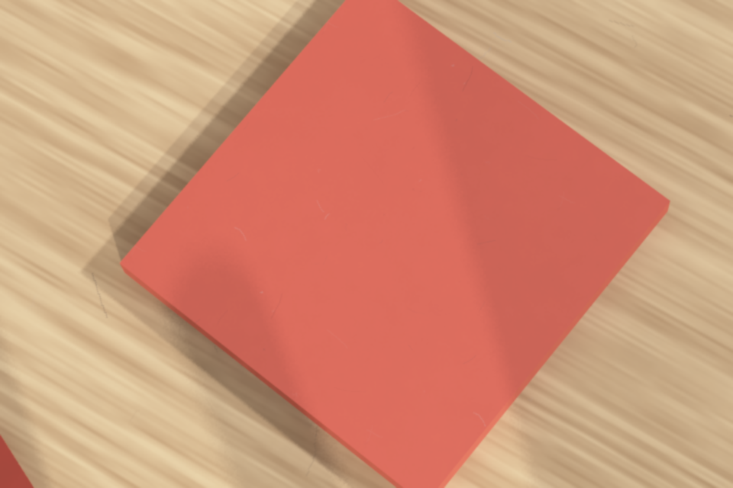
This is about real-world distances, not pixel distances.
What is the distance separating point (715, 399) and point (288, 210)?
0.403 ft

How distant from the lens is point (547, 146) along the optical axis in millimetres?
649

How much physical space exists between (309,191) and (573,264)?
0.073 m

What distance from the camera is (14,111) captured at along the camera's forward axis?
26.34 inches

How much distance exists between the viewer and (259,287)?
642 millimetres

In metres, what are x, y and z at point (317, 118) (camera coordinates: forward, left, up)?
(0.654, 0.013, 0.034)

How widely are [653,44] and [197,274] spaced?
13.9 cm

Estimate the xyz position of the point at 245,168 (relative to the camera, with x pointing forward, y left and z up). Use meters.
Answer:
(0.651, 0.032, 0.020)

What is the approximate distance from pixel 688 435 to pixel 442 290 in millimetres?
74

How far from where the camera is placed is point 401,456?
62.7cm

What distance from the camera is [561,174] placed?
2.121 feet

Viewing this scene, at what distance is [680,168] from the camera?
65.5cm

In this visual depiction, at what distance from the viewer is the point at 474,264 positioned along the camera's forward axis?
2.102 feet

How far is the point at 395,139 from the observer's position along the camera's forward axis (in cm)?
65.1

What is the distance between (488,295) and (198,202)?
81mm

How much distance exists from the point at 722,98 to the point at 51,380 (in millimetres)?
195

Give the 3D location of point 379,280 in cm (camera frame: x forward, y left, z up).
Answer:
(64.1, -0.4, -0.9)

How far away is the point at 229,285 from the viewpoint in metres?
0.642
